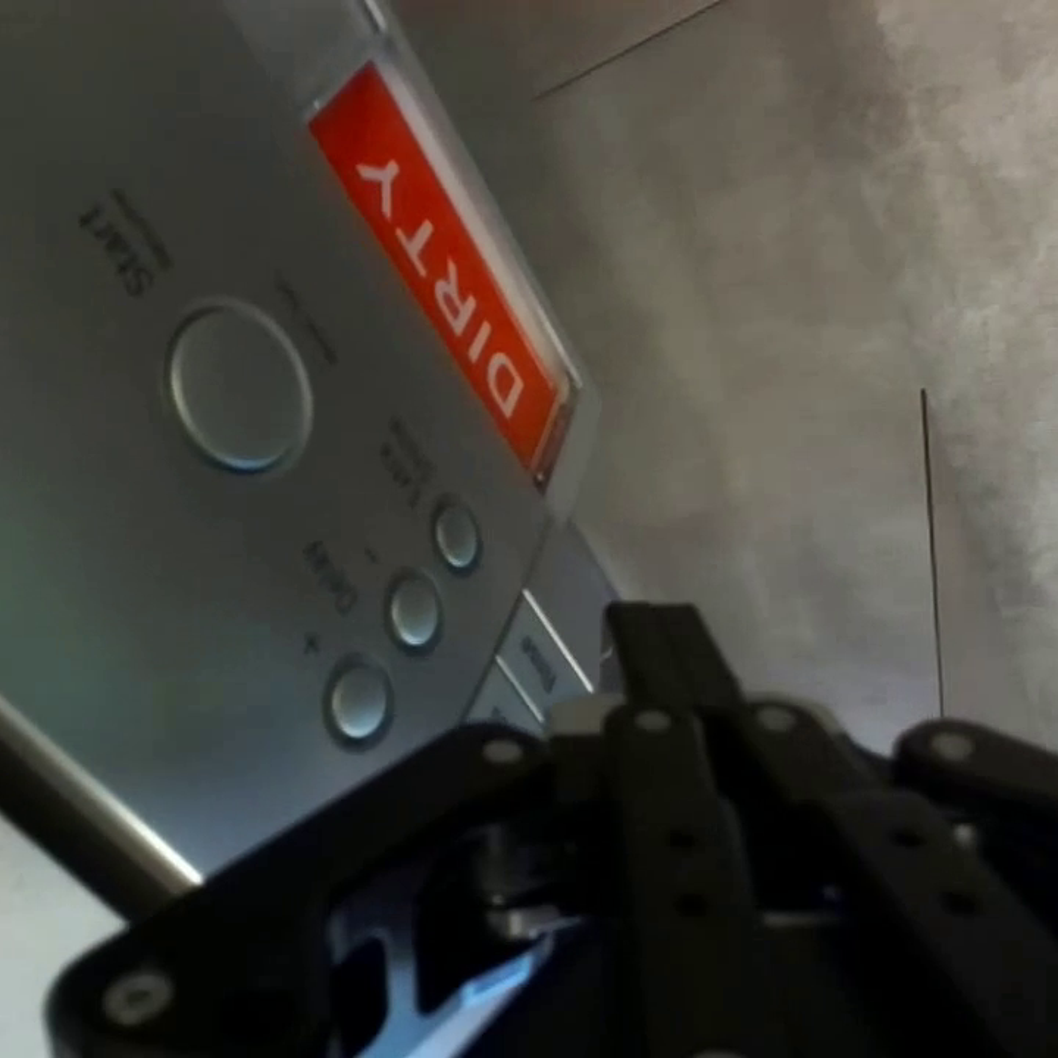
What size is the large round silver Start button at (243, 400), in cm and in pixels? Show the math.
Physical size ≈ 2.2 cm
Edge pixels: (211, 303), (267, 470)
Size in pixels = √((267 − 211)² + (470 − 303)²) = 176 px
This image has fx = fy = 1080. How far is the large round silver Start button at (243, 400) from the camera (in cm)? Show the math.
Depth = focal length × physical size ÷ size in pixels = 1080 × 2.2 ÷ 176 = 13.5 cm
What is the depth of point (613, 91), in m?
0.74
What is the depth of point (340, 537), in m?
0.14
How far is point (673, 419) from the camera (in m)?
0.93
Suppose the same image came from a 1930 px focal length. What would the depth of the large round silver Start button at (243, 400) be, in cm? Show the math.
Depth = focal length × physical size ÷ size in pixels = 1930 × 2.2 ÷ 176 = 24.1 cm
